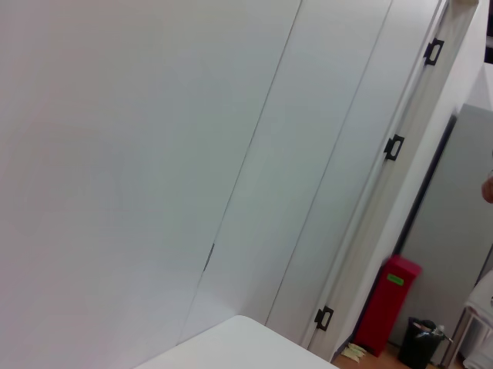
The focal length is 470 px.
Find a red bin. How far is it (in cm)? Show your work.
Pixel: (388, 304)
Opposite edges: (364, 347), (406, 259)
Span in pixels = √((406 − 364)² + (347 − 259)²) = 98 px
Real span ≈ 62.2 cm
Distance = focal length × real span ÷ span in pixels = 470 × 62.2 ÷ 98 = 298.3 cm
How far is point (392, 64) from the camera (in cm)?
121.2
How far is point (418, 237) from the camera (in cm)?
315.5
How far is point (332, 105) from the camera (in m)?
0.91
